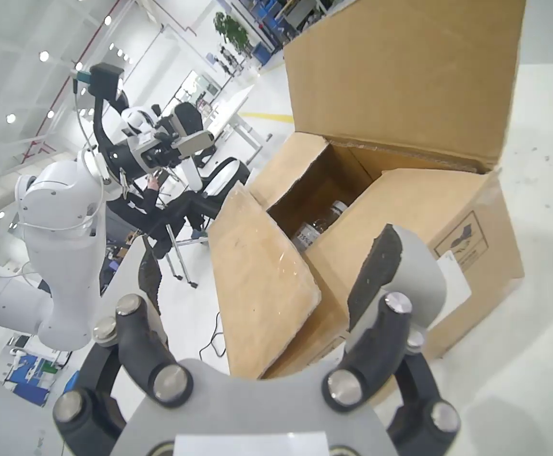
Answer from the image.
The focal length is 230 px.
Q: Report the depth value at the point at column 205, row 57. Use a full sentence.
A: The z-distance from the camera to the point at column 205, row 57 is 575.7cm.
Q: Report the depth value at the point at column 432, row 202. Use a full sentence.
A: The z-distance from the camera to the point at column 432, row 202 is 15.6cm.
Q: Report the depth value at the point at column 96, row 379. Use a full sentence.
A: The z-distance from the camera to the point at column 96, row 379 is 6.4cm.
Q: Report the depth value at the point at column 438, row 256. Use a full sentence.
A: The z-distance from the camera to the point at column 438, row 256 is 15.0cm.
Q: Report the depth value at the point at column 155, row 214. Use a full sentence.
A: The z-distance from the camera to the point at column 155, row 214 is 176.2cm.
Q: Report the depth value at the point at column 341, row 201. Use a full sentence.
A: The z-distance from the camera to the point at column 341, row 201 is 38.4cm.
